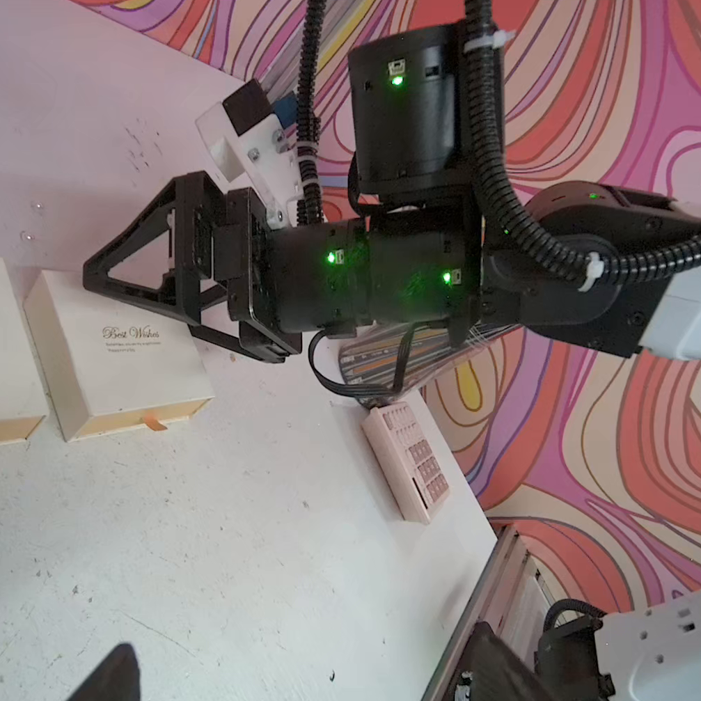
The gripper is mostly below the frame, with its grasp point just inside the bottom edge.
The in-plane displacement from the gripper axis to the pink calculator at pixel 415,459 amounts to 12.3 centimeters to the right and 18.7 centimeters down.
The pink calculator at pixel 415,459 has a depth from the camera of 50.2 centimeters.
